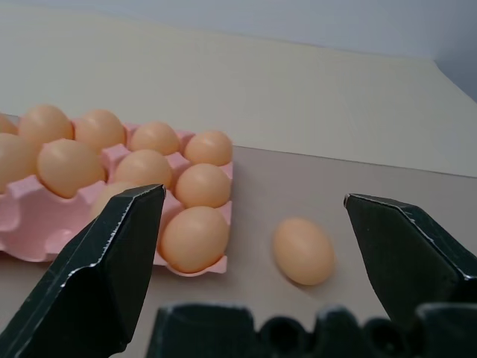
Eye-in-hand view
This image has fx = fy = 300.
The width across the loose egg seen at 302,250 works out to 4 cm.
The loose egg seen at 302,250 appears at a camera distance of 19 cm.
